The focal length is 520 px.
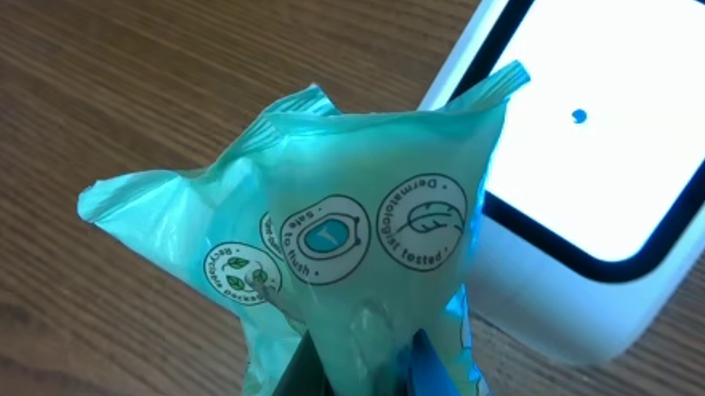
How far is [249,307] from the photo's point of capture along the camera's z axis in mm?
102

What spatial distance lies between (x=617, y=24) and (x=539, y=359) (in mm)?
126

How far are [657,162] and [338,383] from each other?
4.40 inches

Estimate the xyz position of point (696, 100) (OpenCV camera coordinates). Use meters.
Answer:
(0.093, -0.026, 0.136)

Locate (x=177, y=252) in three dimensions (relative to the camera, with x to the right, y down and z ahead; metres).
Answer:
(-0.033, 0.010, 0.101)

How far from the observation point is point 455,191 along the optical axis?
0.085m

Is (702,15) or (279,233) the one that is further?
(702,15)

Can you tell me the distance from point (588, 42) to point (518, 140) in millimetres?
34

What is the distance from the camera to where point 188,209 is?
99 millimetres

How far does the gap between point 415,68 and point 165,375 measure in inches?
6.66

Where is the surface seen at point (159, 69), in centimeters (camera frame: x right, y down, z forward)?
(-9.3, -6.2, 25.0)

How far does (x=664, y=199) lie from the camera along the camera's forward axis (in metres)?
0.140

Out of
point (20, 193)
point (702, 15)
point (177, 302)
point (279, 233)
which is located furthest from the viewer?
point (20, 193)

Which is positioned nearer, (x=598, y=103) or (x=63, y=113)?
(x=598, y=103)

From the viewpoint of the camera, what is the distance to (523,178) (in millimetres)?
150

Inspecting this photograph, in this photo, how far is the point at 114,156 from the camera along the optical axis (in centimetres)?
24.4

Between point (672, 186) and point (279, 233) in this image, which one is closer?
point (279, 233)

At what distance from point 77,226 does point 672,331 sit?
0.252 meters

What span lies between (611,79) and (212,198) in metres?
0.113

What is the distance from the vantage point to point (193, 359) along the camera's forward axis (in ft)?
0.719

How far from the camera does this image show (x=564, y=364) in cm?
19.9

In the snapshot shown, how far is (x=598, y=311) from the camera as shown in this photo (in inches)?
5.77

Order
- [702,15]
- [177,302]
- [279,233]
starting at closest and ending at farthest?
[279,233] → [702,15] → [177,302]
